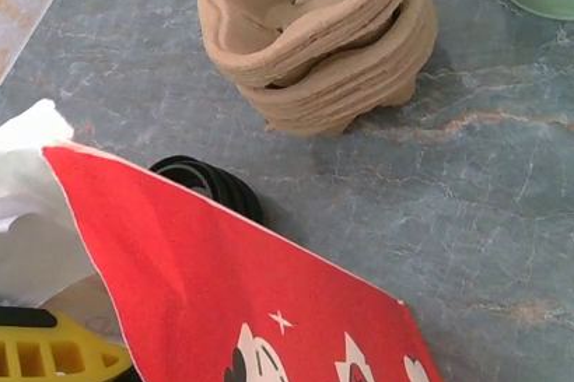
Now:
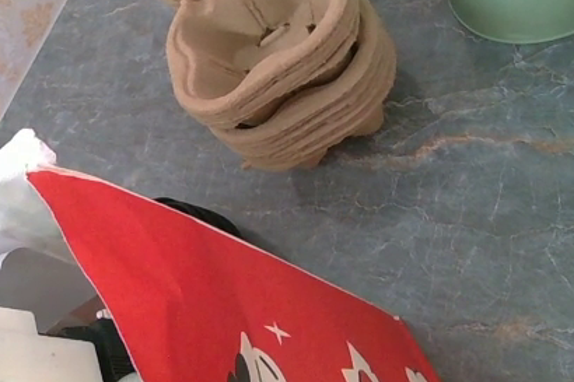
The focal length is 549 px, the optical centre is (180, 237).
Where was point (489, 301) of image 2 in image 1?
[508, 282]
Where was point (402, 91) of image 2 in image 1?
[436, 62]
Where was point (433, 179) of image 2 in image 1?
[460, 156]
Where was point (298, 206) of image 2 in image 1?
[318, 174]
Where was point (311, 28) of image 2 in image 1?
out of view
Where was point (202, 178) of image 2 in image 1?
[219, 139]
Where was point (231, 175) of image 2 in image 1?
[250, 138]
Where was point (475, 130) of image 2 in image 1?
[509, 108]
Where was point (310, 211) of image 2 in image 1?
[329, 180]
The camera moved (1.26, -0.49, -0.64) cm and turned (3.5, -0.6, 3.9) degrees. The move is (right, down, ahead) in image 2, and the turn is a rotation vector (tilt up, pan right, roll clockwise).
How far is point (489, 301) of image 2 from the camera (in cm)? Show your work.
In image 1: (508, 282)
Lens distortion: small
With the camera's turn undone = (508, 282) rotated by (-3.5, 0.6, -3.9) degrees = (521, 293)
Disparity in x = 521 - 489 = 32 px
Pixels from centre = 521 - 180 = 341 px
Depth = (focal length · move right - pixels from centre · move ahead) / disparity = (549 · 1.26 - 341 · (-0.64)) / 32 = (691.74 - (-218.24)) / 32 = 909.98 / 32 = 28.4 cm
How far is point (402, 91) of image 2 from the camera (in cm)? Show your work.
In image 1: (436, 62)
Lens distortion: small
With the camera's turn undone = (436, 62) rotated by (-3.5, 0.6, -3.9) degrees = (427, 81)
Disparity in x = 427 - 402 = 25 px
Pixels from centre = 427 - 180 = 247 px
Depth = (focal length · move right - pixels from centre · move ahead) / disparity = (549 · 1.26 - 247 · (-0.64)) / 25 = (691.74 - (-158.08)) / 25 = 849.82 / 25 = 34.0 cm
